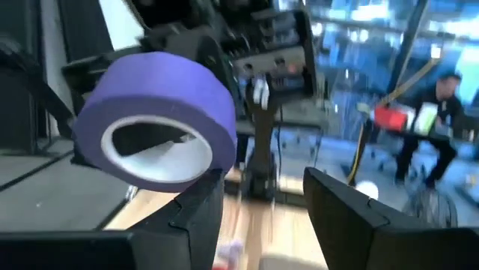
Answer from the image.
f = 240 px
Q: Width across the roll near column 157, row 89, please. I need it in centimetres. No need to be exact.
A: Roughly 6 centimeters.
